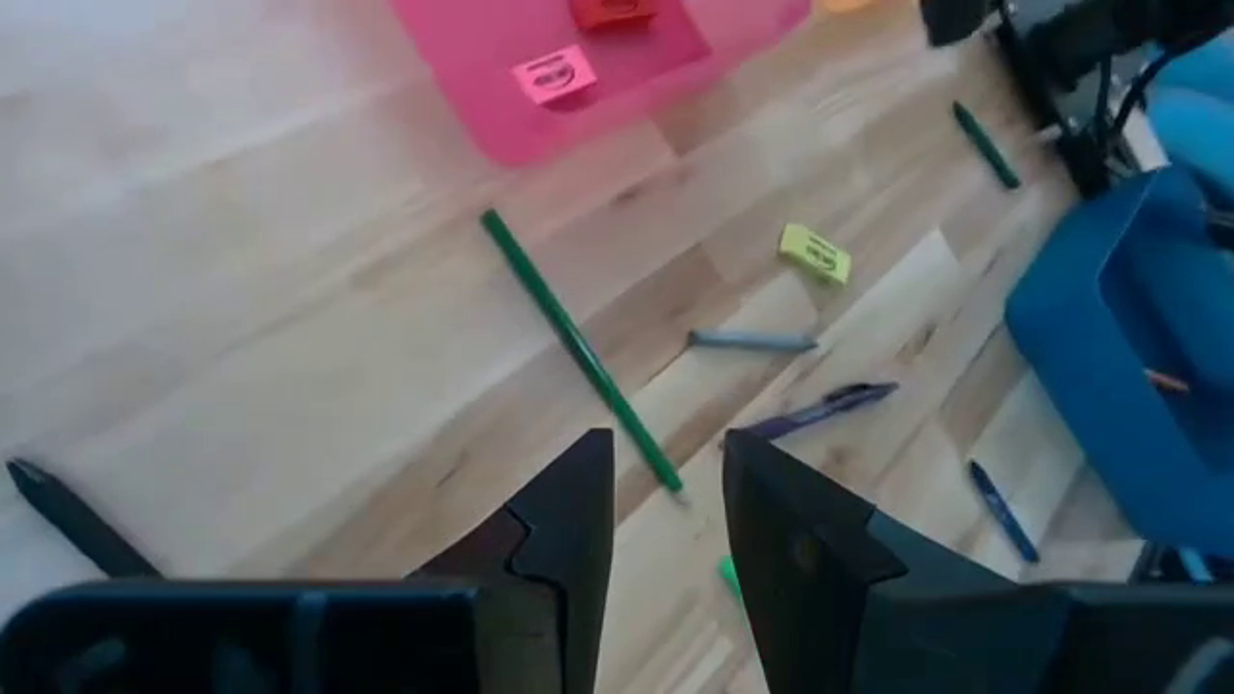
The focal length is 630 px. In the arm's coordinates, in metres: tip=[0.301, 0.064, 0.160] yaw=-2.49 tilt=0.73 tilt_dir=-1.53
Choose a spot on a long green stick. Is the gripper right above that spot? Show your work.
Long green stick: at (577, 347)
Spot straight below the gripper: (455, 482)
Offset right in the image ≈ 0.054 m
Offset up in the image ≈ 0.064 m
Image right, in the arm's axes = (cos(yaw), sin(yaw)) = (cos(-2.49), sin(-2.49)) = (-0.795, -0.606)
Image up, in the arm's axes = (-sin(yaw), cos(yaw)) = (0.606, -0.795)
Move = offset right × image right + offset up × image up = 0.054 × (-0.795, -0.606) + 0.064 × (0.606, -0.795) = (-0.004, -0.084) m
Goal = tip + move = (0.301, 0.064) + (-0.004, -0.084) = (0.297, -0.020) m
Length of the move = √((-0.004)² + (-0.084)²) = 0.084 m
Lined up (within 0.02 m)? 0.084 ≥ 0.02, so no
